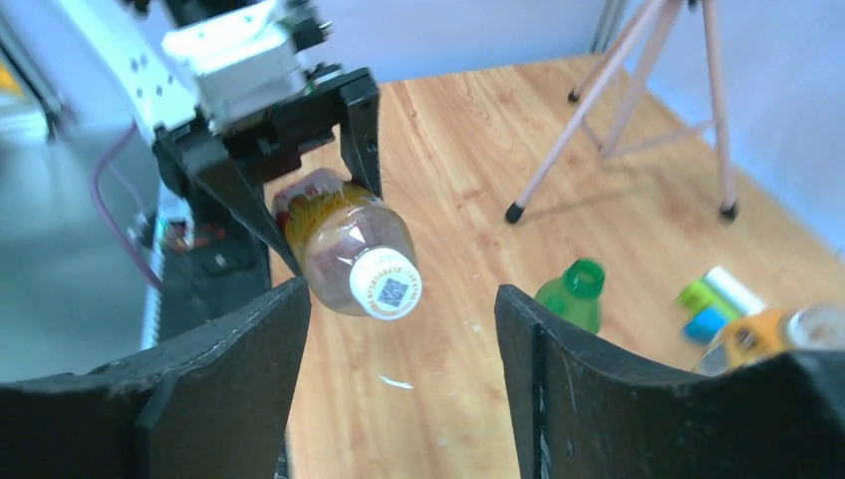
In a horizontally flipped copy of this photo, which side would the white cap at pixel <386, 281> be on compared with the green bottle at pixel <567, 294>, left or right?
(A) right
(B) left
A
Using a depth slice that isolates whichever of the white cap at pixel <386, 281> and the green bottle at pixel <567, 294> is nearer, would the slice contain the green bottle at pixel <567, 294>?
(A) yes
(B) no
B
Suppose the white cap at pixel <386, 281> and the green bottle at pixel <567, 294> were aligned directly in front of the lens, one behind the other. Which would hide the other, the green bottle at pixel <567, 294> or the white cap at pixel <386, 281>?
(A) the white cap
(B) the green bottle
A
Were the green bottle at pixel <567, 294> swapped with the white cap at pixel <386, 281>, would the green bottle at pixel <567, 294> move toward the left side of the frame?
(A) no
(B) yes
B
